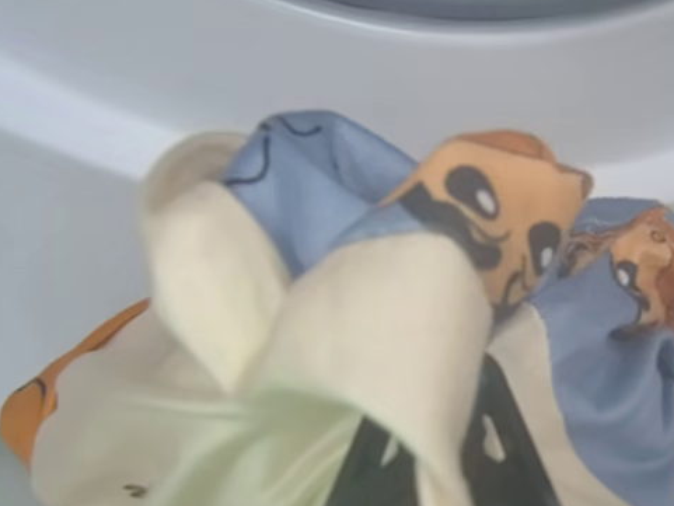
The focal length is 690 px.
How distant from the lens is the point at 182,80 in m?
0.230

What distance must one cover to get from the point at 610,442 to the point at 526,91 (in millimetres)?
151

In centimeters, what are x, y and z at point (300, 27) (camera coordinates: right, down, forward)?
(-1.0, -6.8, 21.4)

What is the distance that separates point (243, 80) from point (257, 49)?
1.3 centimetres

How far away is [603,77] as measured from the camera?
223 mm

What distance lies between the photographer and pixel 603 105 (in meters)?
0.231

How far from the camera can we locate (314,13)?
0.210 meters

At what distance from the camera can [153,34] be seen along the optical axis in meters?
0.218

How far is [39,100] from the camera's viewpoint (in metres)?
0.233

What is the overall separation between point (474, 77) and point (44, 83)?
5.33 inches

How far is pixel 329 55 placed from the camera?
8.74 inches

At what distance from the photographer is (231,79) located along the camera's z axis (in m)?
0.230

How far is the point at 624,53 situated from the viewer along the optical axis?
0.705 ft

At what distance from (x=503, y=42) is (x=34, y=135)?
5.96 inches

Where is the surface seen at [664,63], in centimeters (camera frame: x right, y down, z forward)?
(11.0, -6.4, 21.7)

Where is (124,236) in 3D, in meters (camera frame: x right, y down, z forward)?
(-0.077, -0.006, 0.273)

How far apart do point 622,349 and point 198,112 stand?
0.169 meters
